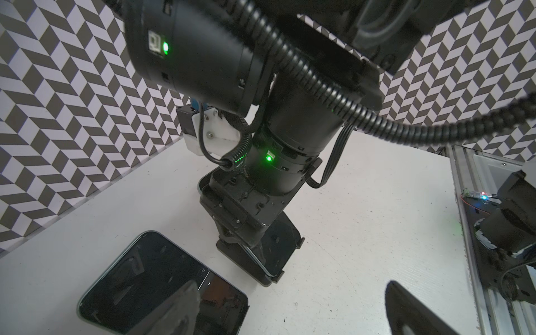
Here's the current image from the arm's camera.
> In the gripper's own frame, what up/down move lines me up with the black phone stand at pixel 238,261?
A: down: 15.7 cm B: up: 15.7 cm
A
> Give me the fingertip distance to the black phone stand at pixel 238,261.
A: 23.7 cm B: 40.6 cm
A
